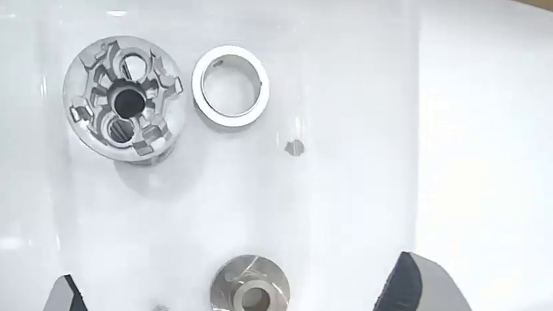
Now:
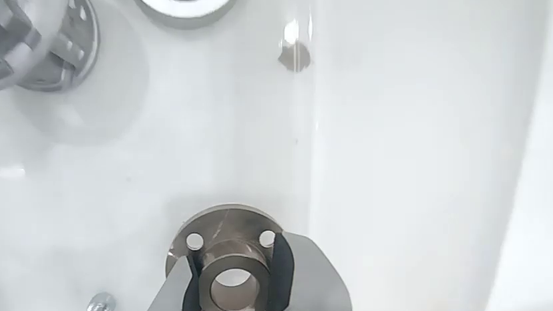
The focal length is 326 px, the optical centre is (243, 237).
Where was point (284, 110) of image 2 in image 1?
[289, 179]
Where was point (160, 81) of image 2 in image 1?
[212, 161]
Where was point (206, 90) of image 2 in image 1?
[240, 167]
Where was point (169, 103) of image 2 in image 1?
[217, 175]
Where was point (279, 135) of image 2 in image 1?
[286, 195]
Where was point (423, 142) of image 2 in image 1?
[380, 200]
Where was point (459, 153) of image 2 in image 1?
[406, 207]
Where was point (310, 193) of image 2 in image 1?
[308, 234]
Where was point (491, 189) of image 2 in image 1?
[432, 232]
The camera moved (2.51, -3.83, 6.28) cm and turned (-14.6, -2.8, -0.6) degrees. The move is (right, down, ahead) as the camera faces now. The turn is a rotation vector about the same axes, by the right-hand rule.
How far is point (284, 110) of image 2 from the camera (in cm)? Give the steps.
Match in image 1: (289, 179)
Lens distortion: small
With the camera's turn undone = (289, 179) rotated by (14.6, 2.8, 0.6) degrees = (311, 87)
Shift in x = 311 − 284 = 27 px
Pixels from centre = 311 − 243 = 68 px
Depth = (focal length × move right − pixels from centre × move ahead) ÷ shift = (326 × 2.51 − 68 × 6.28) ÷ 27 = (818.26 − 427.04) ÷ 27 = 391.22 ÷ 27 = 14.5 cm
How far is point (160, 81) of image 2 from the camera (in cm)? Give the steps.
Match in image 1: (212, 161)
Lens distortion: small
With the camera's turn undone = (212, 161) rotated by (14.6, 2.8, 0.6) degrees = (227, 66)
Shift in x = 227 − 160 = 67 px
Pixels from centre = 227 − 243 = -16 px
Depth = (focal length × move right − pixels from centre × move ahead) ÷ shift = (326 × 2.51 − (-16) × 6.28) ÷ 67 = (818.26 − (-100.48)) ÷ 67 = 918.74 ÷ 67 = 13.7 cm
